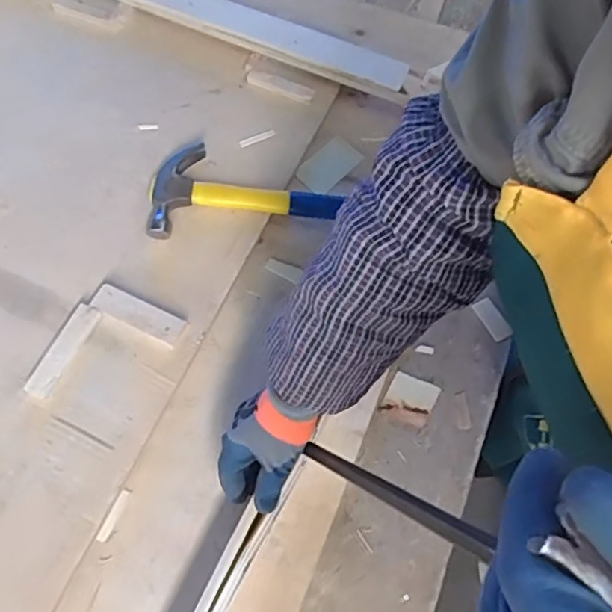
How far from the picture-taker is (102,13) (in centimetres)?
77.1

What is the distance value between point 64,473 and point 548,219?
0.518 m

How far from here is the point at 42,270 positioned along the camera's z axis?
638 millimetres

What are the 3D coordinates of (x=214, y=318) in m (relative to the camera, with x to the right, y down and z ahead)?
(-0.108, 0.013, 0.636)

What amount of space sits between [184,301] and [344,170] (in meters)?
0.281

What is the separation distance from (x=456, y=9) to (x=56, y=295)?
740mm

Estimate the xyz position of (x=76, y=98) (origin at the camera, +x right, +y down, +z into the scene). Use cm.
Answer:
(-32.1, -29.1, 72.8)

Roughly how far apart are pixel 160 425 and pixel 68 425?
0.096 metres

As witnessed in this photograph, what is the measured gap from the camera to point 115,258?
645 millimetres

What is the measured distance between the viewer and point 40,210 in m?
0.672

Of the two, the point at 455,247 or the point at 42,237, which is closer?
the point at 455,247

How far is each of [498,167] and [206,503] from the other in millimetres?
455

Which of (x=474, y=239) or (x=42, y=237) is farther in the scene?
(x=42, y=237)

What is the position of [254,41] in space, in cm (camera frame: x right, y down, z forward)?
(-7.4, -37.8, 75.4)

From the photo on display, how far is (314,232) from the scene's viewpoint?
2.292 ft

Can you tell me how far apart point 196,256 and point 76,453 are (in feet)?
0.833

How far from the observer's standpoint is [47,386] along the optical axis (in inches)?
22.79

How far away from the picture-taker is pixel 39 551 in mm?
539

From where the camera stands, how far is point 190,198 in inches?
25.99

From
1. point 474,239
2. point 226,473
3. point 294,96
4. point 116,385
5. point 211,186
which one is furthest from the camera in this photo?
point 294,96

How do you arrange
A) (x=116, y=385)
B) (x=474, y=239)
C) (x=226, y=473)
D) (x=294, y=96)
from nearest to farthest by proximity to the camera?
(x=474, y=239) < (x=226, y=473) < (x=116, y=385) < (x=294, y=96)

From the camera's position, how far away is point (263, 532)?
535 millimetres

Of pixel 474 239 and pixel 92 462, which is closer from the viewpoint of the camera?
pixel 474 239
